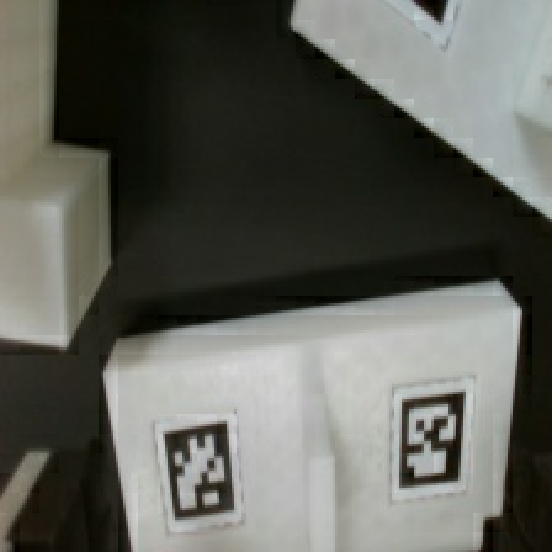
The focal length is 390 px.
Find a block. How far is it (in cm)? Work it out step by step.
Location: (388, 417)
Endpoints: (119, 467), (512, 412)
Apparent size = √((512 − 119)² + (467 − 412)²) = 397 px
Physical size ≈ 12.5 cm
Depth = focal length × physical size ÷ apparent size = 390 × 12.5 ÷ 397 = 12.3 cm
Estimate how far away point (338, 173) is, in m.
0.119
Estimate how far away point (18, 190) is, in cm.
9.0
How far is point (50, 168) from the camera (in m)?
0.100
